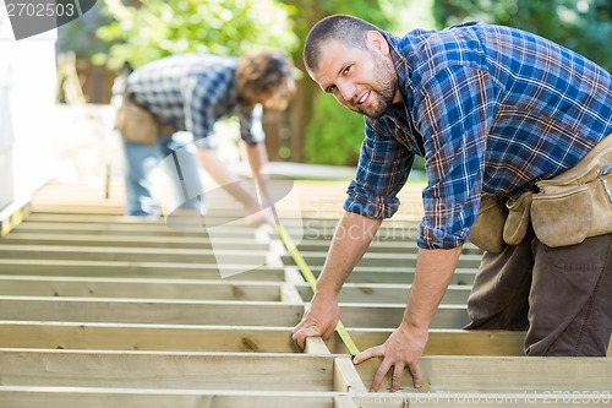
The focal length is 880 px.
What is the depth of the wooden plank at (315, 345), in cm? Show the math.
Edges: (303, 350), (329, 350)
True size: about 7.8 cm
Apparent size = 329 - 303 = 26 px
Depth = focal length * true size / apparent size = 880 * 7.8 / 26 = 264.0 cm
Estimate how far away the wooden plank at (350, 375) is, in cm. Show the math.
Edges: (348, 356), (348, 392)
True size: about 9.5 cm
Apparent size = 392 - 356 = 36 px
Depth = focal length * true size / apparent size = 880 * 9.5 / 36 = 232.2 cm
